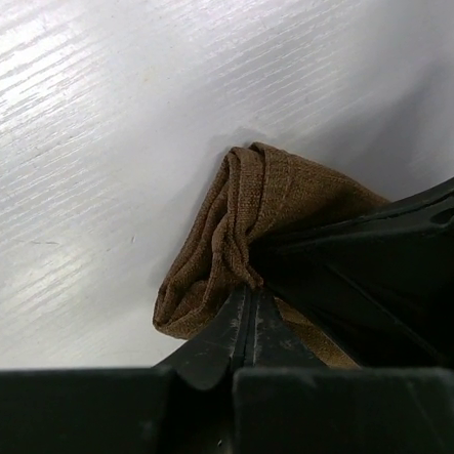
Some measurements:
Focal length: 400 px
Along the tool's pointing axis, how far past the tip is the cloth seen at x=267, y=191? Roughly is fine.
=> 27 millimetres
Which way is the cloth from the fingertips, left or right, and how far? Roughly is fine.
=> 5 millimetres right
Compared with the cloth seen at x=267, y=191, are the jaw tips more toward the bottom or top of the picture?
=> bottom
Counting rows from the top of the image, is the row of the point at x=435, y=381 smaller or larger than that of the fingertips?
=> larger
